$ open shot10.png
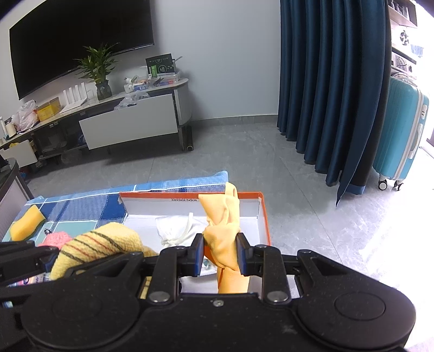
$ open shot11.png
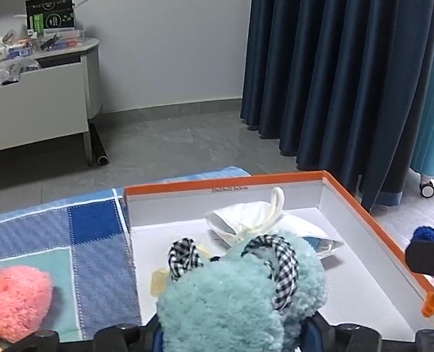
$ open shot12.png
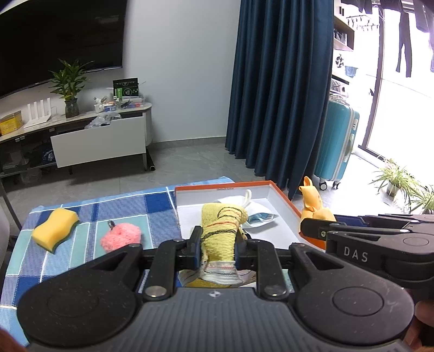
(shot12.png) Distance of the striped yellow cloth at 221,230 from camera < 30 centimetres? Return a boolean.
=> true
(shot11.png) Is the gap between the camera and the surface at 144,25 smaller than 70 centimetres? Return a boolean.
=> false
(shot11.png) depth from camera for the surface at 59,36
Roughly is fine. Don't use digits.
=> one hundred twenty-one centimetres
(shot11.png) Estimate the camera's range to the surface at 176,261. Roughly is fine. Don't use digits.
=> twelve centimetres
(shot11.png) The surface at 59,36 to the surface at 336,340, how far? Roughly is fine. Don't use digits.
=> one hundred thirty-nine centimetres
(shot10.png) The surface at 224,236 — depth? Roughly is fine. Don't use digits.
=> fourteen centimetres
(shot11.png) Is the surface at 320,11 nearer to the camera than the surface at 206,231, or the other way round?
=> the surface at 206,231
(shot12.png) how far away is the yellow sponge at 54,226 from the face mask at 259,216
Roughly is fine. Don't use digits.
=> forty-one centimetres
